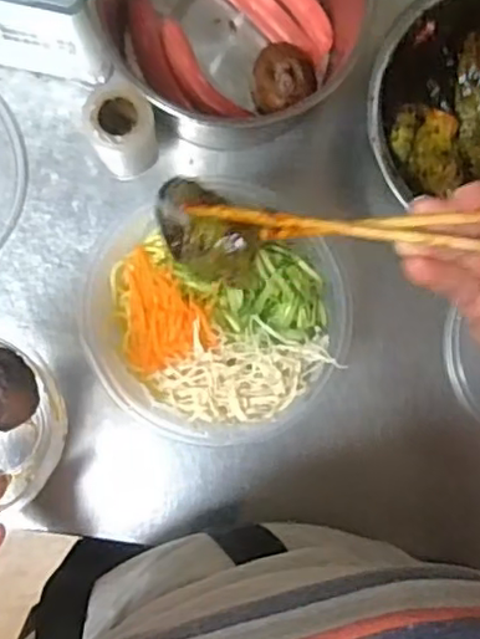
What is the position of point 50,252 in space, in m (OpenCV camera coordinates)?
(-0.136, -0.048, 0.531)

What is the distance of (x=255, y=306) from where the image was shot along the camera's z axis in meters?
0.463

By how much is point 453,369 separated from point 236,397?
18.0cm

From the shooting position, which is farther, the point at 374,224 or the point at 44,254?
the point at 44,254

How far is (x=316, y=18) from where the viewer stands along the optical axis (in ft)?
1.749

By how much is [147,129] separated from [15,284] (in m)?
0.148

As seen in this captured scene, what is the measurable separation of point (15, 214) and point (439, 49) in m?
0.331

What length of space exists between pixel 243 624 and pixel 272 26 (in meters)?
0.411

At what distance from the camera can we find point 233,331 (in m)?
0.469

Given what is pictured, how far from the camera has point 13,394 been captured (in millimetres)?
382

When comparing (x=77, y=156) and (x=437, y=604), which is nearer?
(x=437, y=604)

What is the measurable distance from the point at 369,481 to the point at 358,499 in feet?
0.061

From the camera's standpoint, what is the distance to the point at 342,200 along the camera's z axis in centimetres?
63.0

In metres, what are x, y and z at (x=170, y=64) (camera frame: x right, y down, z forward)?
(-0.049, -0.180, 0.527)

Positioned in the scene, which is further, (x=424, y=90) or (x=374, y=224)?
(x=424, y=90)

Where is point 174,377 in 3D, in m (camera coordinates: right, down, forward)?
(-0.042, 0.037, 0.470)

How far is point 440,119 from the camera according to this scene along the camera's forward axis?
51.2 centimetres

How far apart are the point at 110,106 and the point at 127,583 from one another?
0.299 m

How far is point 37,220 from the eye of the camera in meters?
0.533

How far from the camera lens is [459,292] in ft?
1.225

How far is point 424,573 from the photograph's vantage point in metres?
0.317

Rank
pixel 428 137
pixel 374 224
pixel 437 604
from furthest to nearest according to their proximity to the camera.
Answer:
pixel 428 137 → pixel 374 224 → pixel 437 604

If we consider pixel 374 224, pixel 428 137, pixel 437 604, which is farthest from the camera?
pixel 428 137
